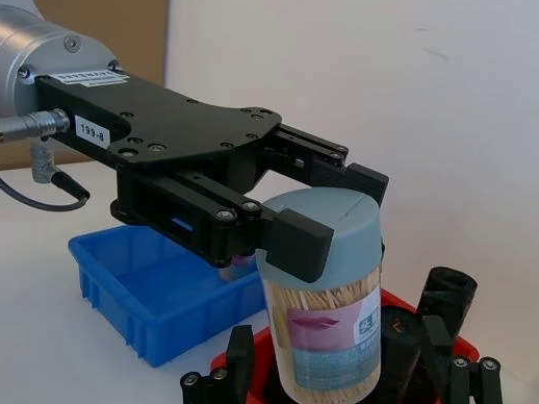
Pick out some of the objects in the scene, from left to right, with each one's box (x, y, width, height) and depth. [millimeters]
blue plastic bin: [69, 226, 196, 141], 509 mm
black cylindrical object: [417, 267, 61, 73], 379 mm

